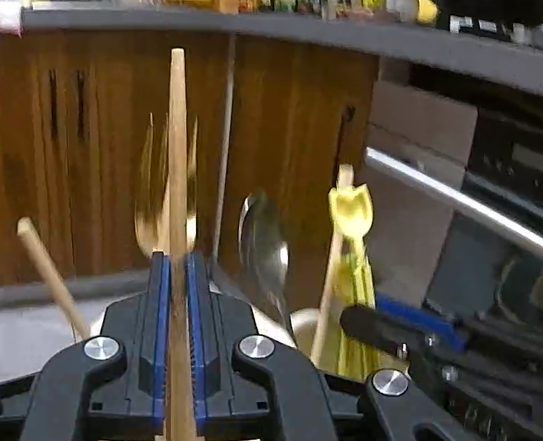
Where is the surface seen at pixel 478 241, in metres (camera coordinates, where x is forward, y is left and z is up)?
(0.519, -0.278, -0.035)

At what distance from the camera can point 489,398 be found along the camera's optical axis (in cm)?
12.0

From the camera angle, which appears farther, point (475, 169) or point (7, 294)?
point (7, 294)

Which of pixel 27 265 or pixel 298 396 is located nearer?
pixel 298 396

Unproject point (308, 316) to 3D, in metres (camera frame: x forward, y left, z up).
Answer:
(0.234, -0.022, -0.054)

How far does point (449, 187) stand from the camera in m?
0.55

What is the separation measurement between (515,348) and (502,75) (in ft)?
1.17

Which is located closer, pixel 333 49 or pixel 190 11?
pixel 333 49

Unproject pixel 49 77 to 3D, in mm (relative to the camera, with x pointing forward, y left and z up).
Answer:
(777, 468, 304)

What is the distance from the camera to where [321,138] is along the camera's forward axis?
2.502 feet

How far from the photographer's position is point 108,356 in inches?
2.96

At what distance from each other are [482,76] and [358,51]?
0.26m

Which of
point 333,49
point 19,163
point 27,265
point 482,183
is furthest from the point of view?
point 27,265

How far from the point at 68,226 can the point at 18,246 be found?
0.14 m

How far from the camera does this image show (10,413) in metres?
0.06

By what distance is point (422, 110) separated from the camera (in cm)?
56.1

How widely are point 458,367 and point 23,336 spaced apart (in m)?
1.07

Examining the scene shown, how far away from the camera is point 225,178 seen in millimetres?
1119

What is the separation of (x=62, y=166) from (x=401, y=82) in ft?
2.44

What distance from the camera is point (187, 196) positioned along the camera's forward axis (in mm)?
142

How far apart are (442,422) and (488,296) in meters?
0.54

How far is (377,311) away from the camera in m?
0.20

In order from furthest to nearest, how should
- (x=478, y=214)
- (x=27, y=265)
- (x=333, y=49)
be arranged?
(x=27, y=265)
(x=333, y=49)
(x=478, y=214)
